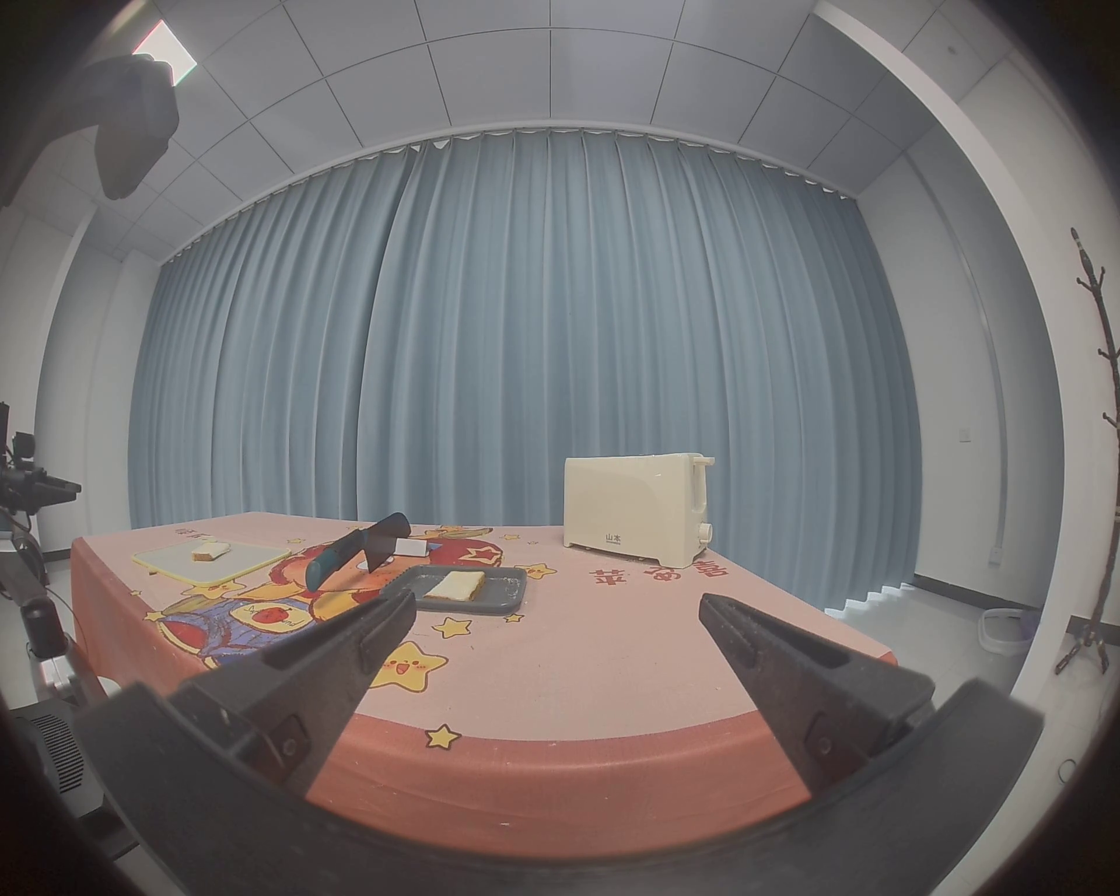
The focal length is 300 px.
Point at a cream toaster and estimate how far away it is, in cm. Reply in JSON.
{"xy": [635, 507], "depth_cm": 43.4}
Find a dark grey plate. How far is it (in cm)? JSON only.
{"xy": [503, 594], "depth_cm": 32.4}
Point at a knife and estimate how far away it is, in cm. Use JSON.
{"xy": [351, 552], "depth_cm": 31.2}
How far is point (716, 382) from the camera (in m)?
1.24
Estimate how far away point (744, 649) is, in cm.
7.1
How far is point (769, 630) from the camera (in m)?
0.07
